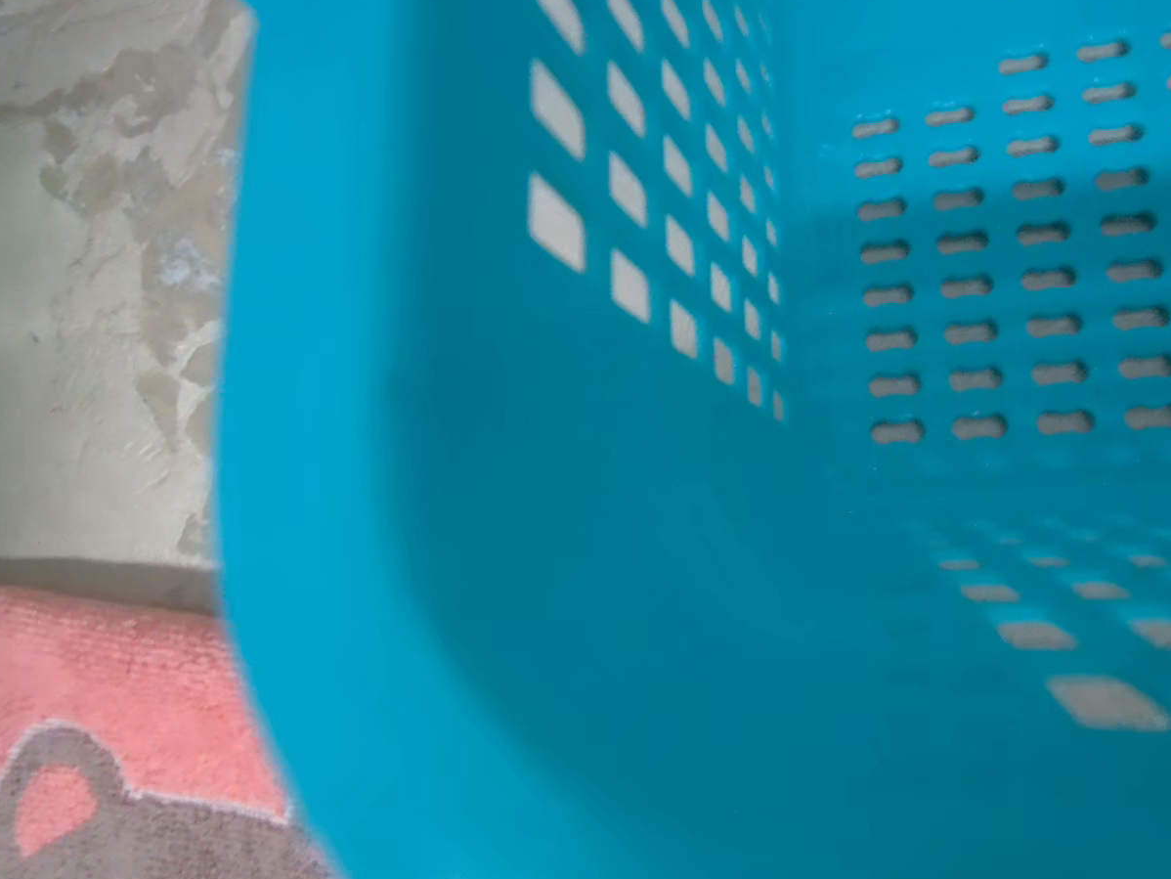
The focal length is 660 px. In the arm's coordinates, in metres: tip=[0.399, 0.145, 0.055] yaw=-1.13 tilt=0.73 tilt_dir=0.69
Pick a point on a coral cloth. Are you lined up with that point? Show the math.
Coral cloth: at (44, 864)
Going straight down, the gripper lands at: (704, 767)
Error right in the image ≈ -0.162 m
Error up in the image ≈ -0.027 m
Image right, in the arm's axes = (cos(yaw), sin(yaw)) = (cos(-1.13), sin(-1.13)) = (0.427, -0.904)
Image up, in the arm's axes = (-sin(yaw), cos(yaw)) = (0.904, 0.427)
Move = error right × image right + error up × image up = -0.162 × (0.427, -0.904) + (-0.027) × (0.904, 0.427) = (-0.094, 0.135) m
New position = tip + move = (0.399, 0.145) + (-0.094, 0.135) = (0.305, 0.280) m
Length of the move = √((-0.094)² + 0.135²) = 0.165 m
Lined up (within 0.02 m)? 0.165 ≥ 0.02, so no
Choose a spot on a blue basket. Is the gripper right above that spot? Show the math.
Blue basket: at (930, 379)
Going straight down, the gripper lands at: (704, 767)
Error right in the image ≈ 0.048 m
Error up in the image ≈ 0.069 m
Image right, in the arm's axes = (cos(yaw), sin(yaw)) = (cos(-1.13), sin(-1.13)) = (0.427, -0.904)
Image up, in the arm's axes = (-sin(yaw), cos(yaw)) = (0.904, 0.427)
Move = error right × image right + error up × image up = 0.048 × (0.427, -0.904) + 0.069 × (0.904, 0.427) = (0.083, -0.014) m
New position = tip + move = (0.399, 0.145) + (0.083, -0.014) = (0.482, 0.131) m
Length of the move = √(0.083² + (-0.014)²) = 0.084 m
Lined up (within 0.02 m)? 0.084 ≥ 0.02, so no
